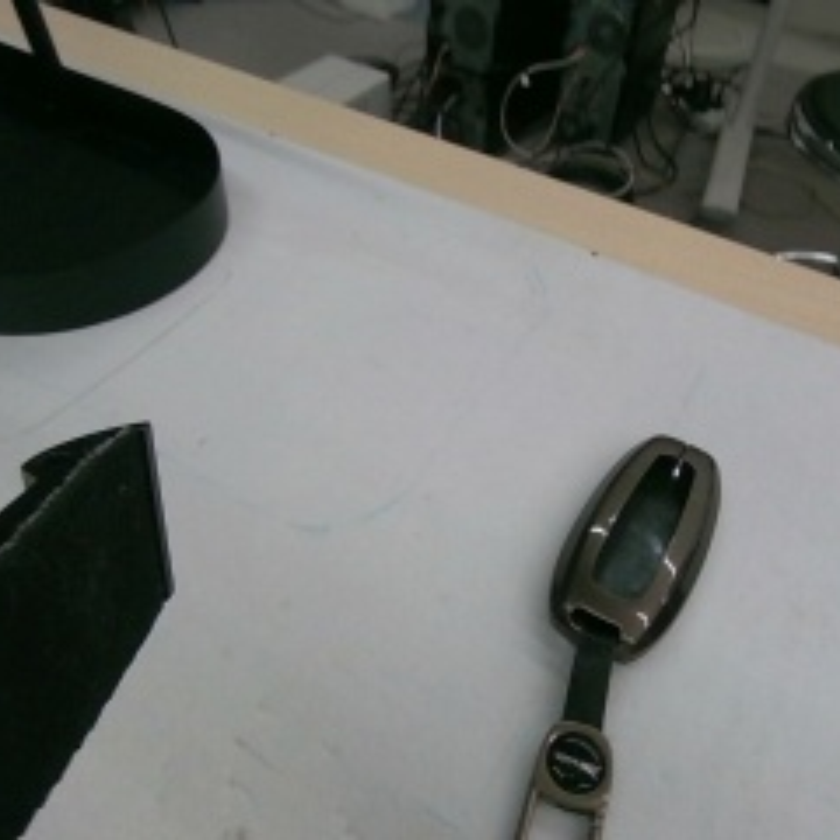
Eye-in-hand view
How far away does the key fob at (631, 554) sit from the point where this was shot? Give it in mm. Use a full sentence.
Measured from the camera, the key fob at (631, 554) is 235 mm away.

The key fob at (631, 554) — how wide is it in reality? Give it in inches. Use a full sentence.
The key fob at (631, 554) has a width of 1.5 in.

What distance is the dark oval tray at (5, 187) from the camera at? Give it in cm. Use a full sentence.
In camera coordinates, the dark oval tray at (5, 187) has a depth of 38.3 cm.

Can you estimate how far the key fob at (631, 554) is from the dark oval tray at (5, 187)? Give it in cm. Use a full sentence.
The estimated distance from the key fob at (631, 554) to the dark oval tray at (5, 187) is 35.5 cm.

